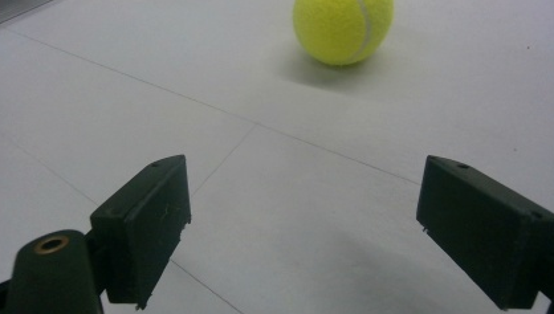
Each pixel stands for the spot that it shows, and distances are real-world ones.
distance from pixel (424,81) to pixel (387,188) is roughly 95 millimetres
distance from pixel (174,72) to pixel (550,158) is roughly 250 millimetres
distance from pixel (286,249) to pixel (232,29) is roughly 219 millimetres
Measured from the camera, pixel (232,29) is 271 millimetres away.
